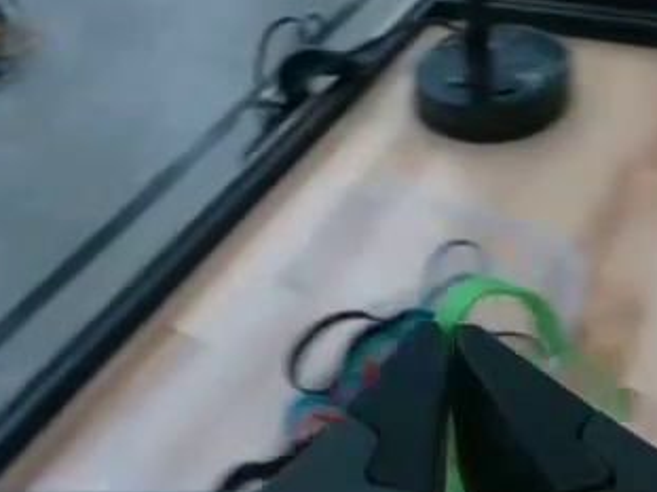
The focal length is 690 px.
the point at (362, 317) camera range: 0.367 m
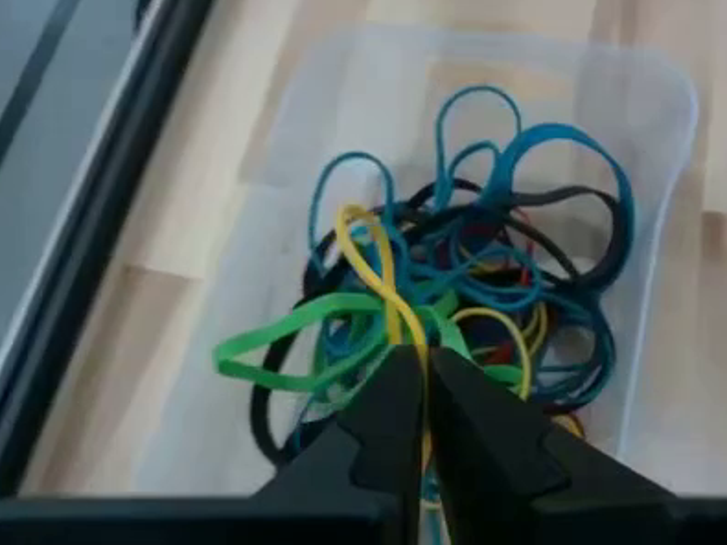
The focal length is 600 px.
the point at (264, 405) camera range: 0.233 m
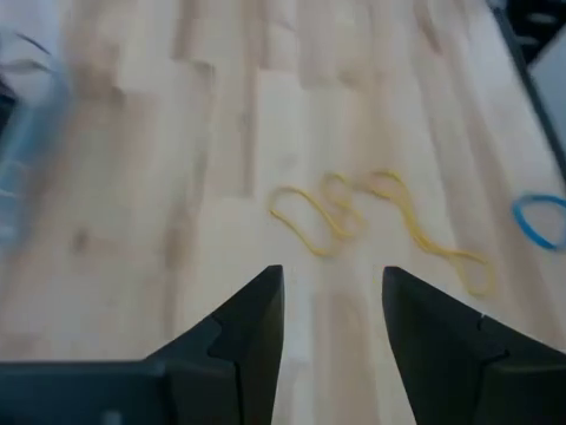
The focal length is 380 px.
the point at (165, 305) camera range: 0.273 m
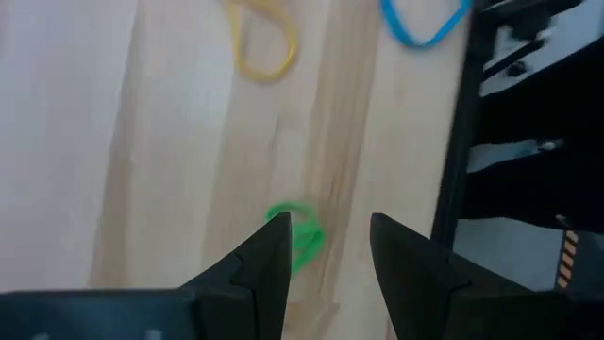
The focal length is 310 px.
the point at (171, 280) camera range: 0.147 m
